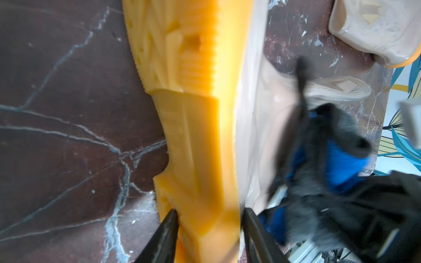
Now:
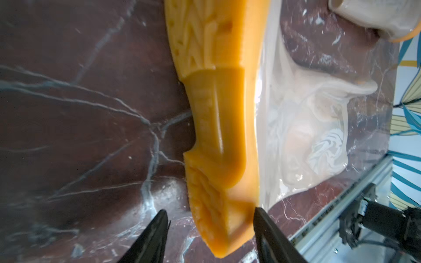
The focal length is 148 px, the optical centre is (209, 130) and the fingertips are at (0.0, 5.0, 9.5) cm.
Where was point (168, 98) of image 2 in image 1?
[145, 124]
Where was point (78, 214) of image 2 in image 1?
[21, 260]
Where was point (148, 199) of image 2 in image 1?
[114, 236]
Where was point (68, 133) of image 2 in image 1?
[10, 167]
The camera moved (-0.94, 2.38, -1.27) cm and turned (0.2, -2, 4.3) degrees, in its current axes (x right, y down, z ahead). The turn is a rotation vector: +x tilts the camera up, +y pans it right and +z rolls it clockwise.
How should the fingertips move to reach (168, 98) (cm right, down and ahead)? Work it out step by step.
Same point in image 1: (145, 124)
Lens distortion: small
With the camera's turn undone = (145, 124) rotated by (-0.2, 2, -4.3) degrees = (151, 129)
Disparity in y = 129 - 98 = 31 px
Pixels from centre = 129 - 130 = -1 px
Depth = (focal length * move down - pixels from centre * move ahead) / disparity = (148 * 2.38 - (-1) * (-1.27)) / 31 = (352.24 - 1.27) / 31 = 350.97 / 31 = 11.3 cm
Right of the camera = (x - centre x) * depth / focal length = (168 - 209) * 11.3 / 148 = -3.1 cm
Down from the camera = (y - centre y) * depth / focal length = (98 - 130) * 11.3 / 148 = -2.4 cm
From the fingertips = (right, down, depth) - fingertips = (-3.1, -2.4, 11.3) - (0.0, 5.0, 9.5) = (-3.1, -7.4, 1.8) cm
Between the fingers? no
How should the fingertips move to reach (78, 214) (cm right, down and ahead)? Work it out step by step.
Same point in image 1: (21, 260)
Lens distortion: small
With the camera's turn undone = (21, 260) rotated by (-0.2, 2, -4.3) degrees = (43, 269)
Disparity in y = 269 - 214 = 55 px
Pixels from centre = 269 - 130 = 139 px
Depth = (focal length * move down - pixels from centre * move ahead) / disparity = (148 * 2.38 - 139 * (-1.27)) / 55 = (352.24 - (-176.53)) / 55 = 528.77 / 55 = 9.6 cm
Right of the camera: about -8.6 cm
Down from the camera: about 5.2 cm
From the fingertips = (right, down, depth) - fingertips = (-8.6, 5.2, 9.6) - (0.0, 5.0, 9.5) = (-8.6, 0.2, 0.1) cm
Between the fingers? no
